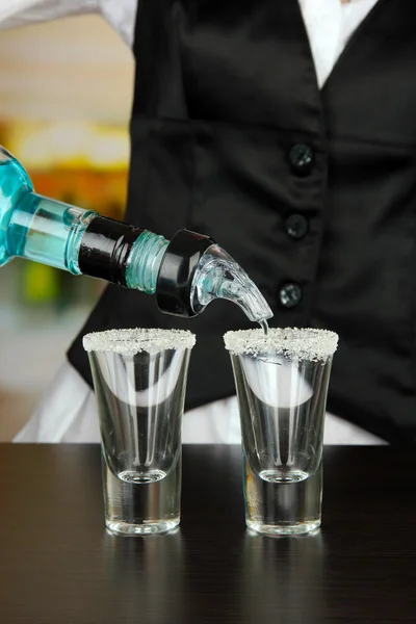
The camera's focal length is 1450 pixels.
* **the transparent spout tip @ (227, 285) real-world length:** 0.04 m
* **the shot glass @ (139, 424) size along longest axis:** 0.09 m
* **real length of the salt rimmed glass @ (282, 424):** 0.09 m
